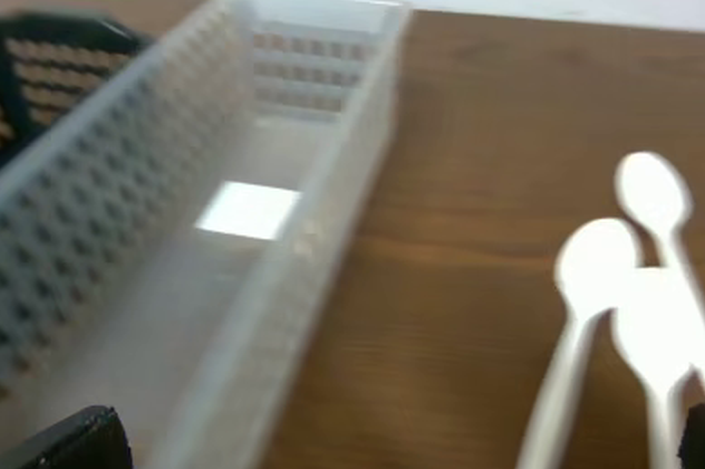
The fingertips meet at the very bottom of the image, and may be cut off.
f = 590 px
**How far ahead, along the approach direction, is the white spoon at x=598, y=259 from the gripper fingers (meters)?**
Counting only the direction the gripper points, the white spoon at x=598, y=259 is ahead of the jaw tips by 0.221 m.

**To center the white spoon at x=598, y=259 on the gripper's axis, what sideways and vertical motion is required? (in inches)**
To center the white spoon at x=598, y=259 on the tool axis, the gripper moves 4.4 in right and 3.0 in down.

